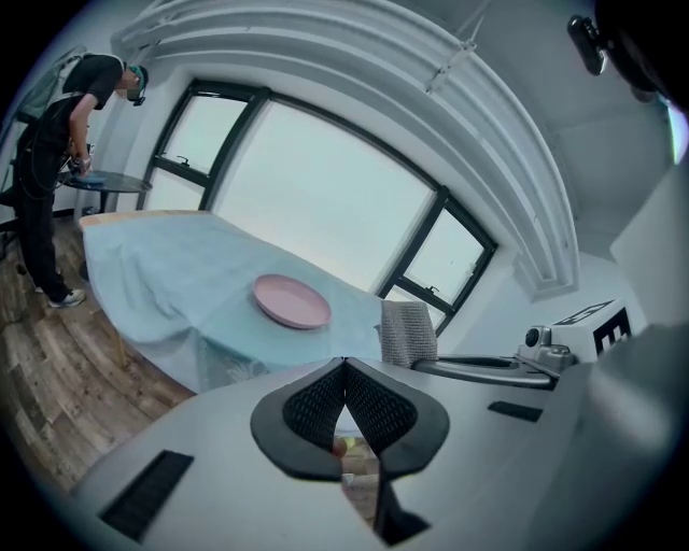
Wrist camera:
How far apart, point to point, are the plate located at (x=291, y=300) and the cloth located at (x=407, y=331) (millimetres)? A rough figure will do.
Approximately 436 mm.
Let me know the depth of the plate located at (x=291, y=300). In millimetres, please. A rough figure will do.
Maybe 497 mm.
What depth does the camera see the spot at pixel (x=482, y=314) at (millimetres)? A rough figure will do.
Around 1257 mm.
